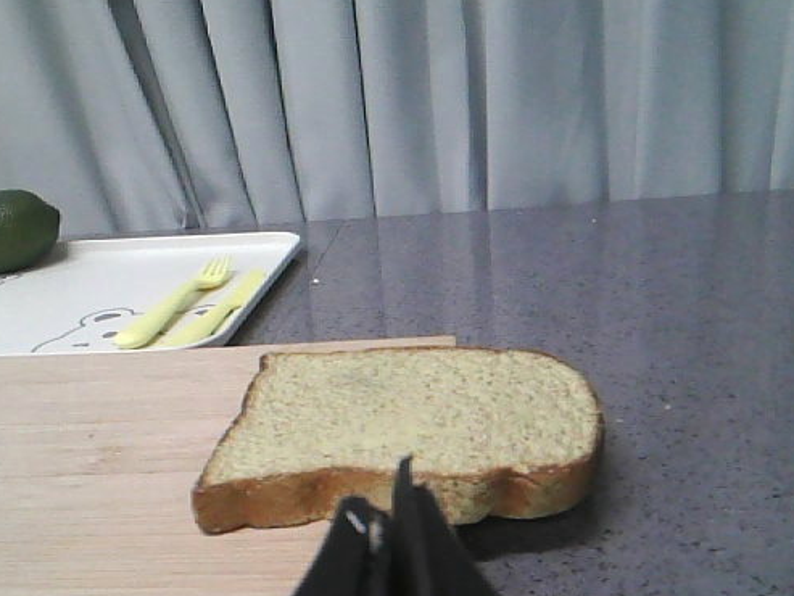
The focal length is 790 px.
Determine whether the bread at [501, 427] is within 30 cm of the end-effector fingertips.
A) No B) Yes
B) Yes

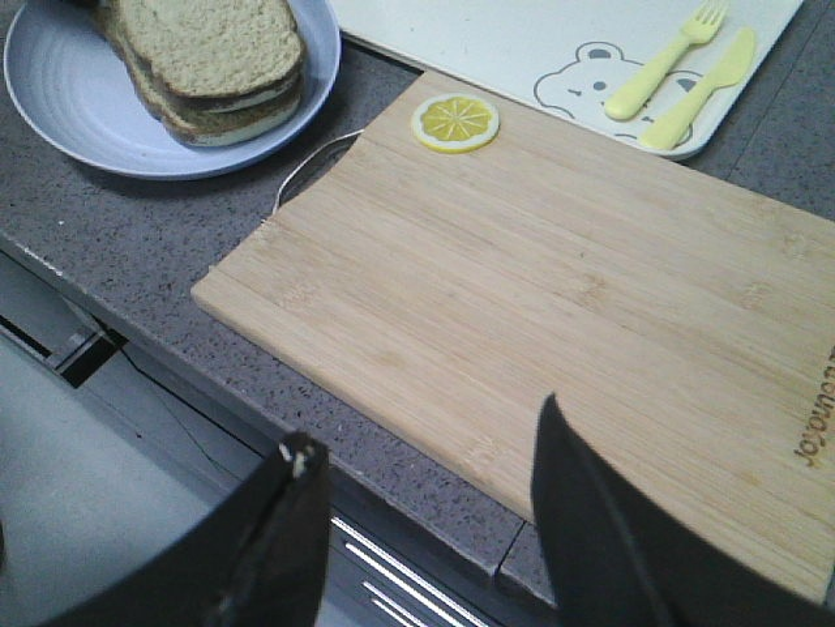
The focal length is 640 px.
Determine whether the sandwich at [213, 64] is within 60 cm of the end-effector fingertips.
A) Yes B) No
A) Yes

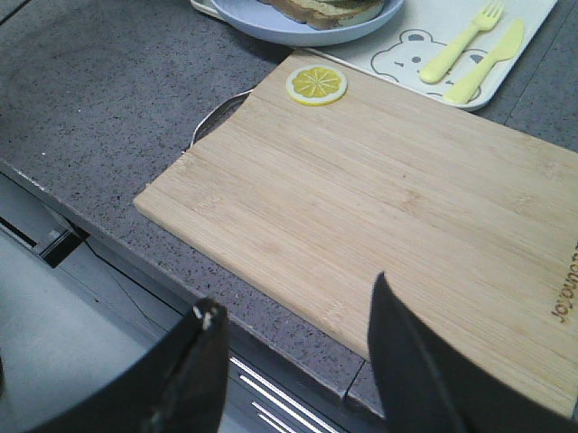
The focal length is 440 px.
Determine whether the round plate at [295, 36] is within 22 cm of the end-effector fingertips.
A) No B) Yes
A) No

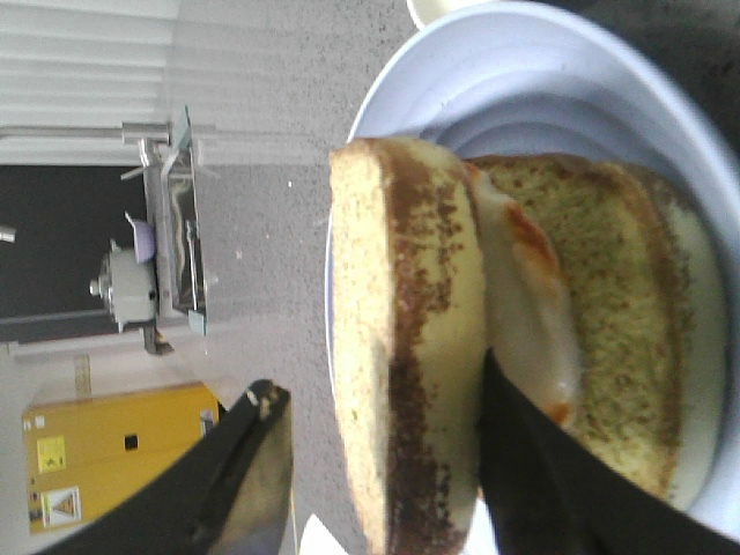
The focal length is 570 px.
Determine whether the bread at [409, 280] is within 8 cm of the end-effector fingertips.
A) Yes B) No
A) Yes

